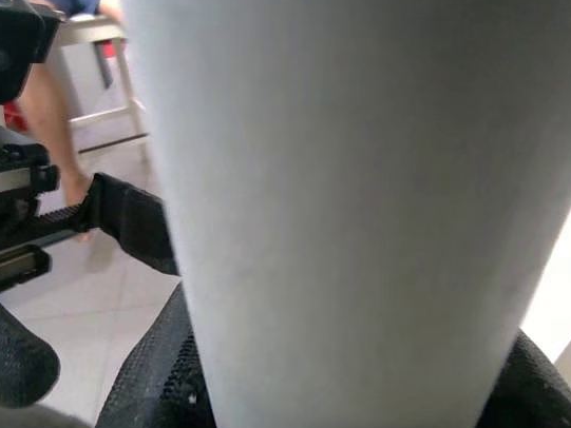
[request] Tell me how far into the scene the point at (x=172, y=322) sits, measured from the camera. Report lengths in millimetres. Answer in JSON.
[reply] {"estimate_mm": 68}
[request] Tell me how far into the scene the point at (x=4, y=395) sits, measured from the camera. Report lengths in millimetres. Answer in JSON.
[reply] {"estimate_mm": 102}
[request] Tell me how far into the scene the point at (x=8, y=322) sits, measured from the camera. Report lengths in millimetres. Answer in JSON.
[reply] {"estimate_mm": 107}
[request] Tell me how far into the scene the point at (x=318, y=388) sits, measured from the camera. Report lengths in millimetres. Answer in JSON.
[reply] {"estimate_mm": 61}
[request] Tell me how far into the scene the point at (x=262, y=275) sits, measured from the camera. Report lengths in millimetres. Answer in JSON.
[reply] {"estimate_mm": 54}
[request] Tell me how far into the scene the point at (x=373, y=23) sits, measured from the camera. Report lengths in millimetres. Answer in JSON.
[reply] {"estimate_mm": 39}
